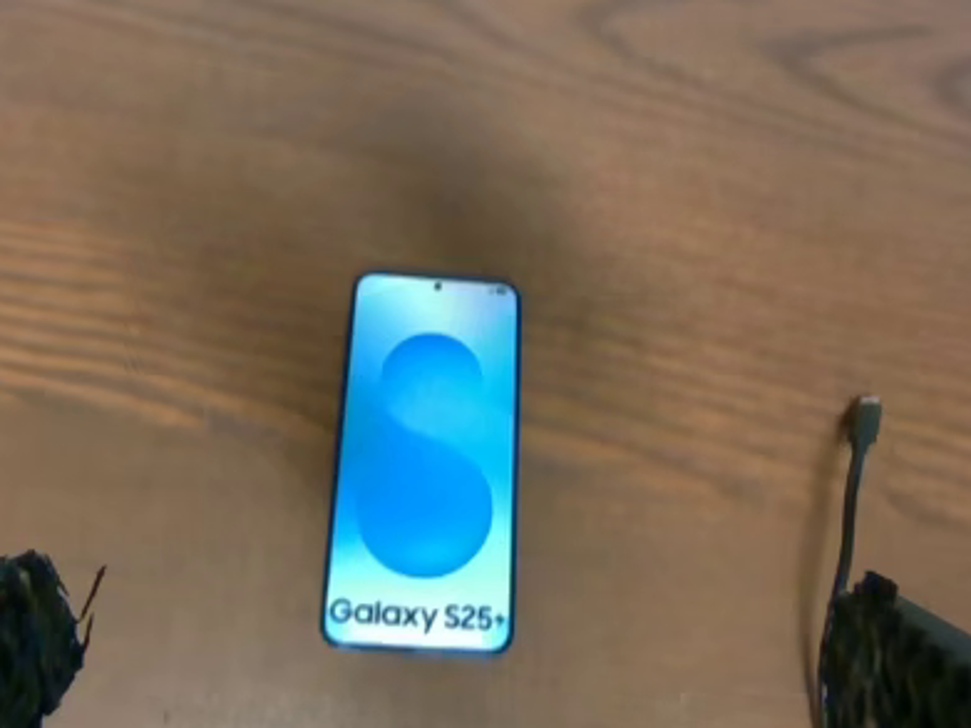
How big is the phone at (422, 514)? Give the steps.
Actual size ≈ 15.4 cm
Endpoints: (417, 648), (431, 276)
Size in the image = √((431 − 417)² + (648 − 276)²) = 372 px
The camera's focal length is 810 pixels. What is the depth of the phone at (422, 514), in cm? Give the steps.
Depth = focal length × actual size ÷ size in the image = 810 × 15.4 ÷ 372 = 33.5 cm
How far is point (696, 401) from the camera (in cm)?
36.0
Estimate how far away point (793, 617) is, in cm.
33.2
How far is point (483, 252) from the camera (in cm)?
37.5
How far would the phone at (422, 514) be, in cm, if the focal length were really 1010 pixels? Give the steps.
Depth = focal length × actual size ÷ size in the image = 1010 × 15.4 ÷ 372 = 41.8 cm
